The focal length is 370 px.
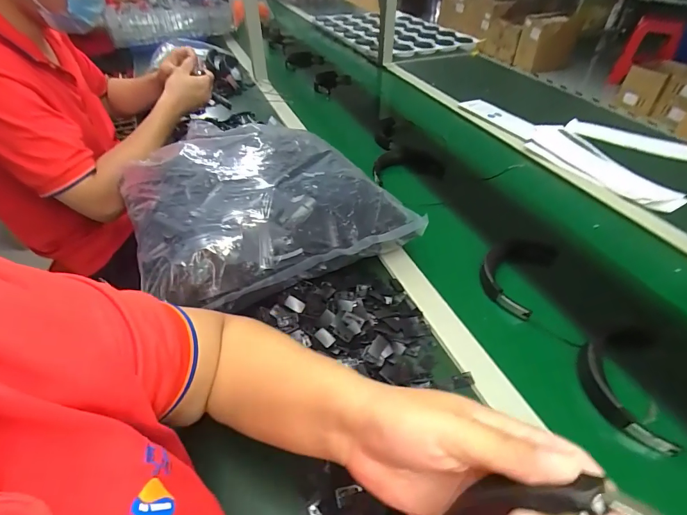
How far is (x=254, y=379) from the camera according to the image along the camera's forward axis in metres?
0.298

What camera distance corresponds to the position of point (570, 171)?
0.783 m

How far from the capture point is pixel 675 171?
0.825 meters

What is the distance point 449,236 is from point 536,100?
0.821 metres

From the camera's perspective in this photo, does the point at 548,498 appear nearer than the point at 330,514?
Yes

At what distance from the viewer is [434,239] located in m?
0.684

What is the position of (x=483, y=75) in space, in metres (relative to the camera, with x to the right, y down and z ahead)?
(0.467, -0.609, 1.250)

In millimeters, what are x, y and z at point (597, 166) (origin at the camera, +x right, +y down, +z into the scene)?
(545, -196, 803)

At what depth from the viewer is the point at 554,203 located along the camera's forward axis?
0.714 meters

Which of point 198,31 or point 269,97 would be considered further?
point 198,31

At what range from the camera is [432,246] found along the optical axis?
0.690 m

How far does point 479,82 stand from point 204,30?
3.769 feet

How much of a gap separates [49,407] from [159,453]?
7.7 centimetres

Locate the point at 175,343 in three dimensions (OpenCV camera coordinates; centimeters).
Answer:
(-12.5, 6.4, 28.0)

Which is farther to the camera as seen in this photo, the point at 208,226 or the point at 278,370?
the point at 208,226

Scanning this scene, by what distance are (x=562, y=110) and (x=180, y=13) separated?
1.413 m

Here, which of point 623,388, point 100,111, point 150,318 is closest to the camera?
point 150,318

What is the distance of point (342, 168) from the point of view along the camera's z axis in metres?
0.532

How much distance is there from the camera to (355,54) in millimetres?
1397

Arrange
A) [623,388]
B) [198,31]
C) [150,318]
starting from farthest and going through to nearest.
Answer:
[198,31] → [623,388] → [150,318]

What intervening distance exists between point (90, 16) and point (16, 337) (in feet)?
2.532

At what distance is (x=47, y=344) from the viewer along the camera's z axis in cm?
18.3

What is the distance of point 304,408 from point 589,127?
40.33 inches
